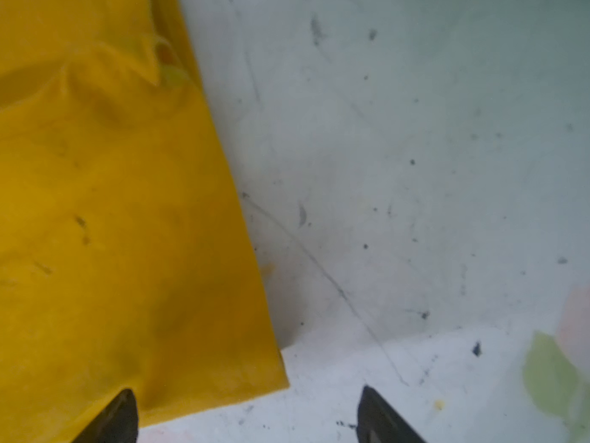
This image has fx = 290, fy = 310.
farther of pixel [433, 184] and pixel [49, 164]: pixel [433, 184]
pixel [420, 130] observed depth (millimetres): 105
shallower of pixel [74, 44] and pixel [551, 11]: pixel [74, 44]
